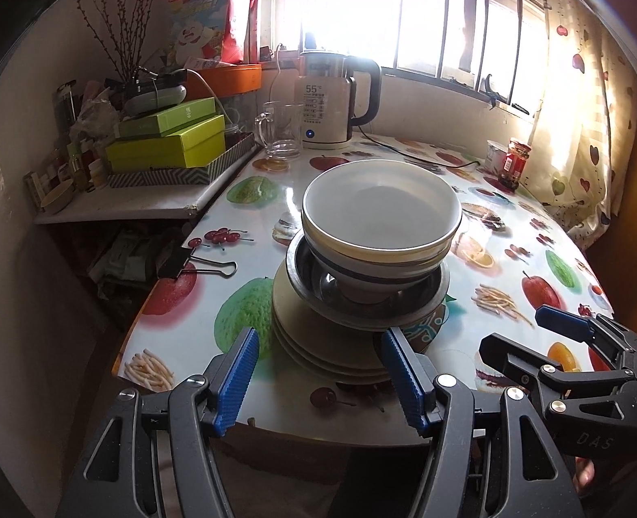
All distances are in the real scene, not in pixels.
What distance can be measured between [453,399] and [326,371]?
4.76 inches

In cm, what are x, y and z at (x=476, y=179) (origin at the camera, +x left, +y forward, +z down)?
(-38.9, 50.6, -20.0)

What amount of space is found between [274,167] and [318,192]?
310 mm

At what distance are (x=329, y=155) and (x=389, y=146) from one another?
0.20 meters

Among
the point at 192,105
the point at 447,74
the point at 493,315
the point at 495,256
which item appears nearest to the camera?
the point at 493,315

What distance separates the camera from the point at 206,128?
0.41 m

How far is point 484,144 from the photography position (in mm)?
652

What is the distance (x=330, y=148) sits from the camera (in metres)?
0.54

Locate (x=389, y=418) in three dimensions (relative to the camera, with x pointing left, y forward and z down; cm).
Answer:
(-5.4, 15.4, 11.9)

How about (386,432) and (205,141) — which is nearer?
(386,432)

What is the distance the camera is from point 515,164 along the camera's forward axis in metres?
0.45

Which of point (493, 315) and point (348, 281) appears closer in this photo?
point (348, 281)

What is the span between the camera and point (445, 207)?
162 millimetres

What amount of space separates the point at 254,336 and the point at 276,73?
29.38 inches

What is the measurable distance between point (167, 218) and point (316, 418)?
1.235 ft

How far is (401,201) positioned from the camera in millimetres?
188

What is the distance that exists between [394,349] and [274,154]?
0.48 meters

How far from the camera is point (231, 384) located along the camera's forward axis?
77mm

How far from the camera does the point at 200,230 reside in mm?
308

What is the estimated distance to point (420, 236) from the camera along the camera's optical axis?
6.90 inches

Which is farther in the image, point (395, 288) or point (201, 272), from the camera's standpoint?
point (201, 272)

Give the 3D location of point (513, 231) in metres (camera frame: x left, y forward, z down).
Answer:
(-0.352, 0.348, -0.053)

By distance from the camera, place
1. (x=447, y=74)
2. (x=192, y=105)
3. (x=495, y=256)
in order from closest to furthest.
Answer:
(x=495, y=256) → (x=192, y=105) → (x=447, y=74)
